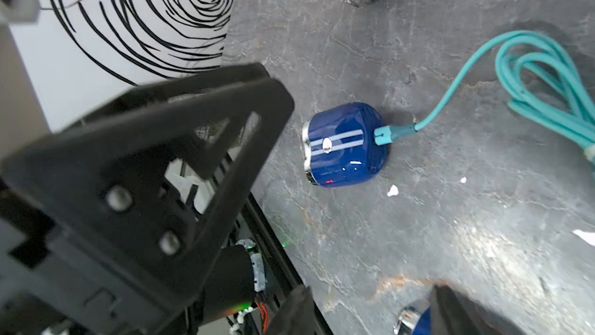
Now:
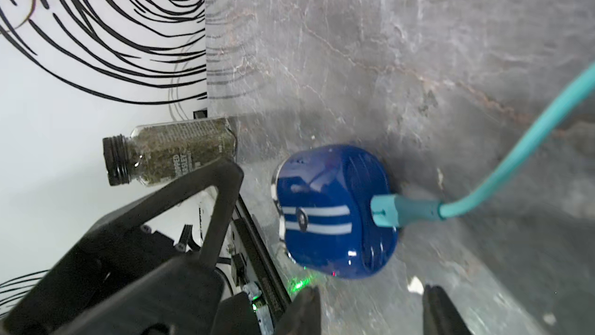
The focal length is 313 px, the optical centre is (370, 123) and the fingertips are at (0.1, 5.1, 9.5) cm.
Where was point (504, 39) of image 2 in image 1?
[450, 46]
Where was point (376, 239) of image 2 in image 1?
[375, 153]
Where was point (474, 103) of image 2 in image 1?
[435, 77]
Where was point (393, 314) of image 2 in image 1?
[375, 216]
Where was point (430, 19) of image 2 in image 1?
[416, 35]
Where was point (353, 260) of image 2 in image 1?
[358, 167]
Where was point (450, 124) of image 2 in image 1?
[422, 89]
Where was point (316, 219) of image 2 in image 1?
[338, 141]
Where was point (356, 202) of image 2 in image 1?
[366, 129]
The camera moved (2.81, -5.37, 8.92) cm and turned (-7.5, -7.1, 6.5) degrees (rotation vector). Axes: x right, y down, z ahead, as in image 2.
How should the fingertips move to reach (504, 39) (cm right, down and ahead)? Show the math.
Same point in image 1: (450, 46)
Lens distortion: small, but non-square pixels can throw off triangulation
Estimated depth ~ 9.2 cm
Right of the camera ~ 3.9 cm
Down from the camera ~ -2.3 cm
Offset = (right, down, depth) - fingertips = (3.9, -2.3, 9.2) - (0.1, 5.1, 9.5) = (3.8, -7.4, -0.3) cm
Between the fingers? no
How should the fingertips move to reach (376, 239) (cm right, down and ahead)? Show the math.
Same point in image 1: (375, 153)
Lens distortion: small
Without the rotation = (375, 153) rotated by (7.5, 7.1, -6.5) degrees = (415, 109)
Parallax in y = 109 - 239 = -130 px
Pixels from centre = 109 - 123 = -14 px
Depth = (focal length * move down - pixels from centre * move ahead) / parallax = (313 * (-5.37) - (-14) * 8.92) / (-130) = (-1680.81 - (-124.88)) / (-130) = -1555.93 / (-130) = 12.0 cm
Right of the camera ~ 0.2 cm
Down from the camera ~ 4.2 cm
Offset = (right, down, depth) - fingertips = (0.2, 4.2, 12.0) - (0.1, 5.1, 9.5) = (0.1, -0.9, 2.5) cm
Between the fingers? no
